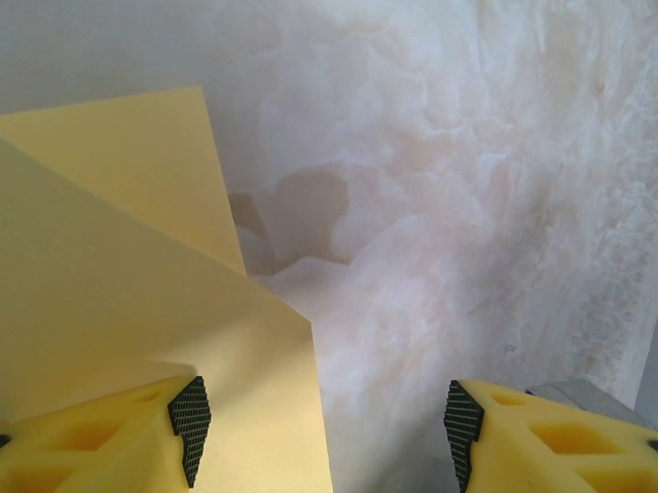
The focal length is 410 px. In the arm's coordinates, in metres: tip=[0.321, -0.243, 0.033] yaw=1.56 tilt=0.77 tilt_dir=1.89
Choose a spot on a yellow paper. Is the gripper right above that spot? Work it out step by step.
Yellow paper: at (121, 297)
Going straight down, the gripper lands at: (275, 365)
Offset right in the image ≈ -0.036 m
Offset up in the image ≈ 0.028 m
Image right, in the arm's axes = (cos(yaw), sin(yaw)) = (cos(1.56), sin(1.56)) = (0.011, 1.000)
Image up, in the arm's axes = (-sin(yaw), cos(yaw)) = (-1.000, 0.011)
Move = offset right × image right + offset up × image up = -0.036 × (0.011, 1.000) + 0.028 × (-1.000, 0.011) = (-0.028, -0.036) m
Target = tip + move = (0.321, -0.243) + (-0.028, -0.036) = (0.293, -0.279) m
Length of the move = √((-0.028)² + (-0.036)²) = 0.046 m
Lined up (within 0.02 m)? 0.046 ≥ 0.02, so no
